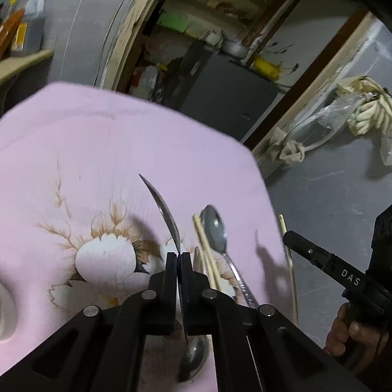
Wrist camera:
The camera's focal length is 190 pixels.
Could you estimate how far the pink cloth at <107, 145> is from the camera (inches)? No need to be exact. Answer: 8
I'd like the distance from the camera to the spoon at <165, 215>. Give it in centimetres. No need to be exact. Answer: 15
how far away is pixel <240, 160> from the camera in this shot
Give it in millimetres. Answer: 361
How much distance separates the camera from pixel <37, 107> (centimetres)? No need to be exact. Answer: 18
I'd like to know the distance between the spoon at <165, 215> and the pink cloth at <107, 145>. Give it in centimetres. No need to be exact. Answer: 12
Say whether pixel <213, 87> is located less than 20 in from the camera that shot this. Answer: no
